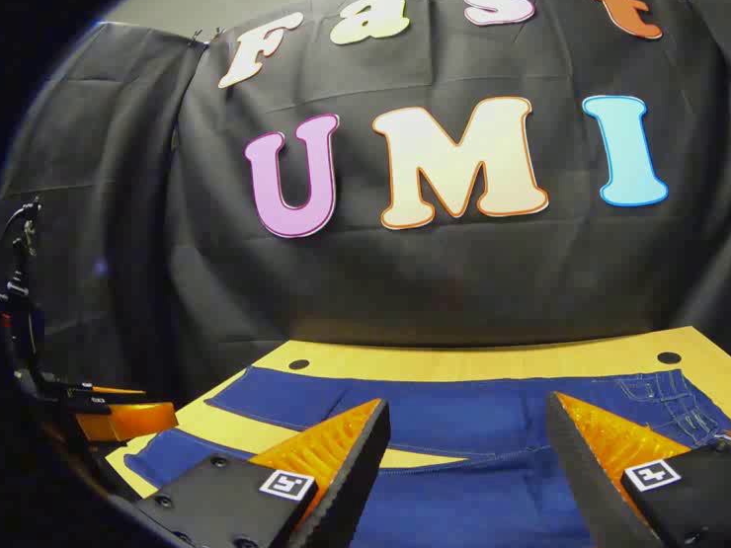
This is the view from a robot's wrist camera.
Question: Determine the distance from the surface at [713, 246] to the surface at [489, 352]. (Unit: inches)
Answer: 24.4 in.

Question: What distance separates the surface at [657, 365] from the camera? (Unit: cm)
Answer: 37.3 cm.

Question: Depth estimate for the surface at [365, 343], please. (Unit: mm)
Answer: 741 mm.

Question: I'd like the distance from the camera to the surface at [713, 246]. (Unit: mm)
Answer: 379 mm.

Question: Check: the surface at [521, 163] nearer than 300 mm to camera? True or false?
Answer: False.

